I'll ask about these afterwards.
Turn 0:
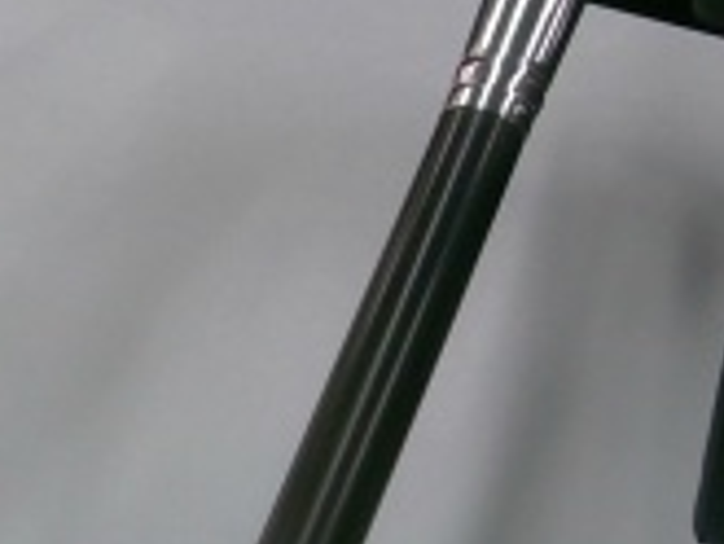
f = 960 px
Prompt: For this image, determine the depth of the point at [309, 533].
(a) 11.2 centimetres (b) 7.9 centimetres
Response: a

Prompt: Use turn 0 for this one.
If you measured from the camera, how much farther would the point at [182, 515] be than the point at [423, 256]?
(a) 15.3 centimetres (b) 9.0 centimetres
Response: b

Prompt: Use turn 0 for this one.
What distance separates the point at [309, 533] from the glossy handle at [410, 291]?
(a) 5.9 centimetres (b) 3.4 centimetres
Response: b

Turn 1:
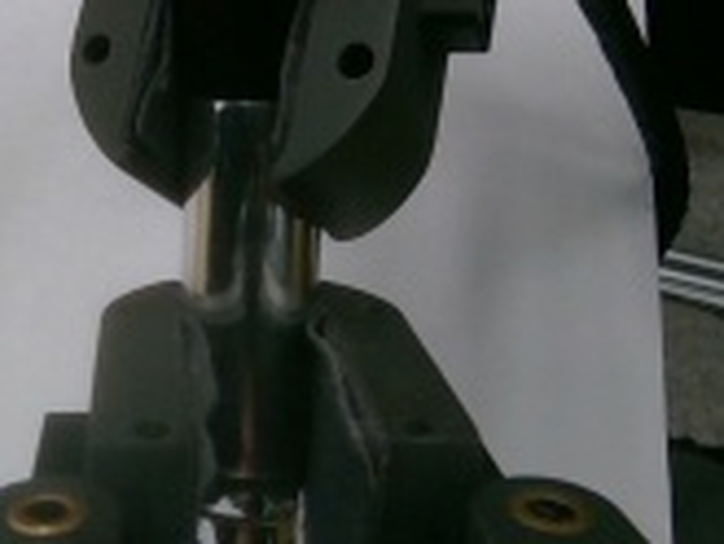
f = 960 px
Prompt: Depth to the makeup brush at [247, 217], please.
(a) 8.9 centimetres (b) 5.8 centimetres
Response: a

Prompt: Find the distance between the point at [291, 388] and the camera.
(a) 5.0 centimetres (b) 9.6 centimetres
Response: b

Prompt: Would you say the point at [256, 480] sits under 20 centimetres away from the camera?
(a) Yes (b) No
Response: a

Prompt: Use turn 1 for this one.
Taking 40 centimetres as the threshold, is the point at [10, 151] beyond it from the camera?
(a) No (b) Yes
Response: a

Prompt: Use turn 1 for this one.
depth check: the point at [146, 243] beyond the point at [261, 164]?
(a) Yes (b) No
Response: a

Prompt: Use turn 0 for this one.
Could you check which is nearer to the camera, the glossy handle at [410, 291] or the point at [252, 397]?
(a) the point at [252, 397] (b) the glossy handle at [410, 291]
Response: b

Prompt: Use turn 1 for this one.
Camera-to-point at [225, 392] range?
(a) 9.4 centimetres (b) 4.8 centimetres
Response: a

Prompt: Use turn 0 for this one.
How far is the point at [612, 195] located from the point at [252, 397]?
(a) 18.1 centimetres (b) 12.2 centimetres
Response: a

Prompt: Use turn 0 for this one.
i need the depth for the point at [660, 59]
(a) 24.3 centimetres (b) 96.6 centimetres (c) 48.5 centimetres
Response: c

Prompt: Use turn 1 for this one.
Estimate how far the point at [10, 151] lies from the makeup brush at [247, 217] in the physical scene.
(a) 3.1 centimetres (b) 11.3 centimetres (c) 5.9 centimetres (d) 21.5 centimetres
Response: d

